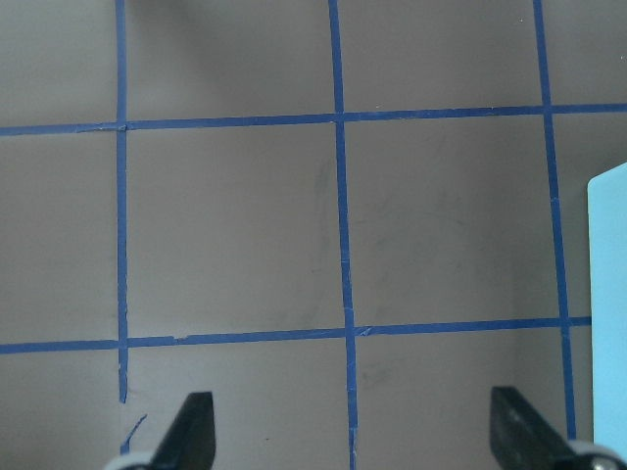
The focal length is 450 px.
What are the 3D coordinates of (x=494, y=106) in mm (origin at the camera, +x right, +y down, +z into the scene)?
(200, -144, 517)

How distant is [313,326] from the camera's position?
49.8 cm

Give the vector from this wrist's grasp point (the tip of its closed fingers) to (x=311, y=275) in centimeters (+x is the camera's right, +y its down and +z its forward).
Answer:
(-2.0, -1.2, 34.2)

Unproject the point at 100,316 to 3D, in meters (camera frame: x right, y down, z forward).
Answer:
(-0.239, 0.093, 0.494)

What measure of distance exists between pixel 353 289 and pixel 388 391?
117 mm

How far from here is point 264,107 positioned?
512 mm

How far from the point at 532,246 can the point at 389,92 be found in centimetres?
23.7

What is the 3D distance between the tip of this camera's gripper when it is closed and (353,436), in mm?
370

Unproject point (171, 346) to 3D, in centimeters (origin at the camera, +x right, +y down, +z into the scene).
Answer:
(-16.1, 12.5, 49.4)

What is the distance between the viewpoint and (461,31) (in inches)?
20.53

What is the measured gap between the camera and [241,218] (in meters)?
0.50

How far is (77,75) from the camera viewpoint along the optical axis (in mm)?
511

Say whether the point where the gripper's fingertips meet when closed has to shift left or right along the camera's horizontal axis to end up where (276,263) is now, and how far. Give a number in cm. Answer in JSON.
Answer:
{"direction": "left", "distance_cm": 5.8}

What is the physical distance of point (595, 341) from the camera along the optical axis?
49.6 centimetres

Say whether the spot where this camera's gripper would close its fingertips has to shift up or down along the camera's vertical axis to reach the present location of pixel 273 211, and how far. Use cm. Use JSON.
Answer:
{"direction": "up", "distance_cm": 8.2}

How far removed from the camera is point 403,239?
0.51m

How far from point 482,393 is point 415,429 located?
8.3 cm

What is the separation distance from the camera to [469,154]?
20.20 inches

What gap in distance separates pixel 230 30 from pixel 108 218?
0.25 m

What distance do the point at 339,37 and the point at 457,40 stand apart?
136mm

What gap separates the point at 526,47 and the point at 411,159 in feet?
0.62

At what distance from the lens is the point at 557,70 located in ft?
1.71
